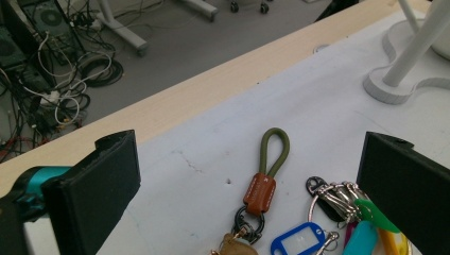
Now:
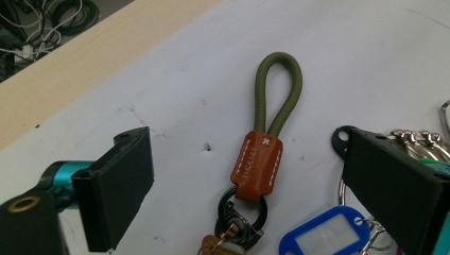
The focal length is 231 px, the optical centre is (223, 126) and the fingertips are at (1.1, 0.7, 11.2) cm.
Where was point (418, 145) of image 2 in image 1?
[356, 191]
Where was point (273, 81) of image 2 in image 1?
[271, 144]
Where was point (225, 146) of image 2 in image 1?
[240, 181]
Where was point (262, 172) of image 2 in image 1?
[263, 198]
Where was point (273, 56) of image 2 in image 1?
[272, 130]
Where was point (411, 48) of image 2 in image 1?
[356, 134]
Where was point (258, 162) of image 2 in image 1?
[261, 191]
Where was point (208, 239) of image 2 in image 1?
[227, 236]
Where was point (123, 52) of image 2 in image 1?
[173, 115]
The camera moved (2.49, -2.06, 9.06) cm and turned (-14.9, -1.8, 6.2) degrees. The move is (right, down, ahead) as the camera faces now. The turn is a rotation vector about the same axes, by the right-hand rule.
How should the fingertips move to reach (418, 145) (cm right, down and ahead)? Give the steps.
Match in image 1: (356, 191)
Lens distortion: small
Without the rotation = (356, 191) rotated by (14.9, 1.8, -6.2) degrees = (365, 115)
Shift in x = 365 - 418 = -53 px
Pixels from centre = 365 - 223 = 142 px
Depth = (focal length * move right - pixels from centre * move ahead) / shift = (231 * 2.49 - 142 * 9.06) / (-53) = (575.19 - 1286.52) / (-53) = -711.33 / (-53) = 13.4 cm
Right of the camera = (x - centre x) * depth / focal length = (418 - 223) * 13.4 / 231 = 11.3 cm
Down from the camera = (y - centre y) * depth / focal length = (145 - 126) * 13.4 / 231 = 1.1 cm
Offset = (right, down, depth) - fingertips = (11.3, 1.1, 13.4) - (1.1, 0.7, 11.2) = (10.2, 0.4, 2.2) cm
Between the fingers? no
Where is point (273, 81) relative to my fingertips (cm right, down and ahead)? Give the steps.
Match in image 1: (271, 144)
Lens distortion: small
Without the rotation = (271, 144) rotated by (14.9, 1.8, -6.2) degrees = (278, 78)
Shift in x = 278 - 273 = 5 px, too small to triangulate
Depth ~ 16.0 cm
Right of the camera = (x - centre x) * depth / focal length = (273 - 223) * 16.0 / 231 = 3.5 cm
Down from the camera = (y - centre y) * depth / focal length = (81 - 126) * 16.0 / 231 = -3.1 cm
Offset = (right, down, depth) - fingertips = (3.5, -3.1, 16.0) - (1.1, 0.7, 11.2) = (2.4, -3.8, 4.8) cm
Between the fingers? no
